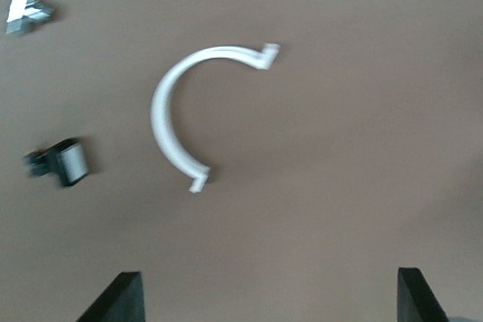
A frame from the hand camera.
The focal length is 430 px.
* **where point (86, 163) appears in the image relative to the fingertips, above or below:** above
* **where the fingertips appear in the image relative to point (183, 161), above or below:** below
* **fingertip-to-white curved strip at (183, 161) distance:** 0.36 metres
